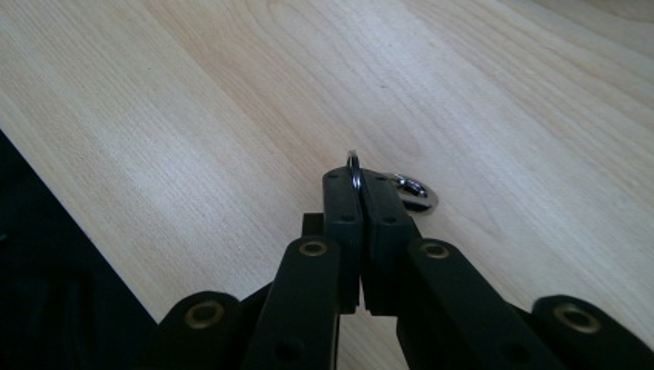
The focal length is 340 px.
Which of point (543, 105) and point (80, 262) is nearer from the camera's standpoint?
point (543, 105)

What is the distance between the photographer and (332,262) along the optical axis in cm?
6.9

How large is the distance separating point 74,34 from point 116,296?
0.144 m

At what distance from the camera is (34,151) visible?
0.160 m

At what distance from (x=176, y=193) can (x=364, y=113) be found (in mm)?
93

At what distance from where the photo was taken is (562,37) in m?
0.152

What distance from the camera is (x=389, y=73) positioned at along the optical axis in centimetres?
15.5

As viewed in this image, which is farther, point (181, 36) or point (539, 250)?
point (181, 36)

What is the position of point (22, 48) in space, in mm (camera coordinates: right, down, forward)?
(-153, -69, 168)

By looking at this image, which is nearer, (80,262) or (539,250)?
(539,250)

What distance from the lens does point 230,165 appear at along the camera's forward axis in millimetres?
153

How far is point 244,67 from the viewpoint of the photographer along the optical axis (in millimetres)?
159

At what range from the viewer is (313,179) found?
150 millimetres

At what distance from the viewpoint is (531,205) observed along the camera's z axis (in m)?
0.143

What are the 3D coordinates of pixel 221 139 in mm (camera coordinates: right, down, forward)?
(-49, -21, 155)

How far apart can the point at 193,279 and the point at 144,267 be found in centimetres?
2.3

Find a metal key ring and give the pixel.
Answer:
[407, 190]
